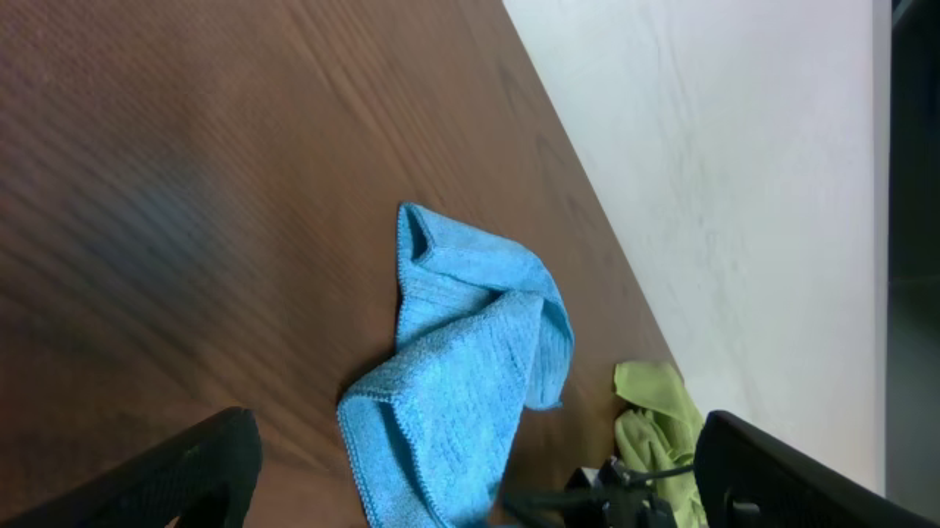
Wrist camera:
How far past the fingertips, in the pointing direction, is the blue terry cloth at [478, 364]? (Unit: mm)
Measured along the approach axis, the fingertips are short of the blue terry cloth at [478, 364] by 176 millimeters.
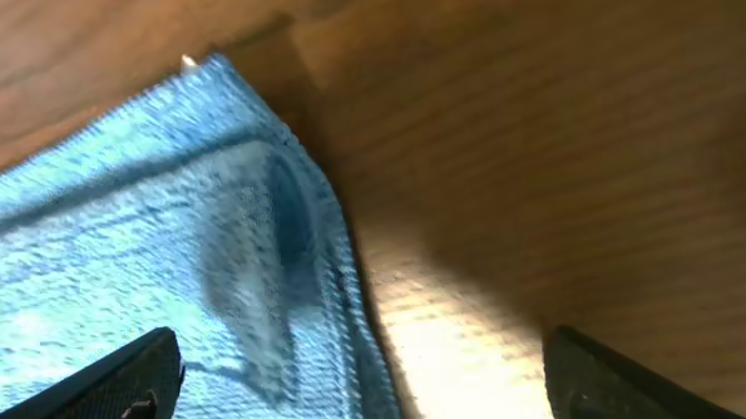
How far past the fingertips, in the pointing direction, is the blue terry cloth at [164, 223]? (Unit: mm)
Measured along the approach axis, the fingertips are short of the blue terry cloth at [164, 223] by 38 millimeters.
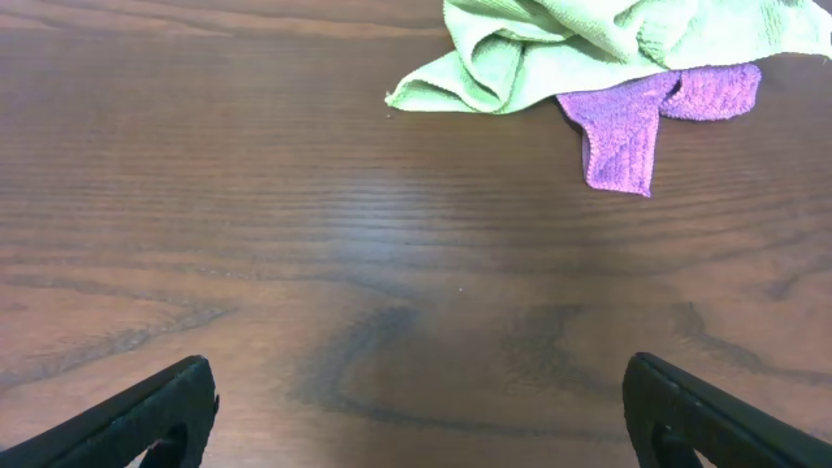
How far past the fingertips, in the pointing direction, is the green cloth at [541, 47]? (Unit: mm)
Measured along the approach axis, the fingertips are short of the green cloth at [541, 47] by 200 millimeters.
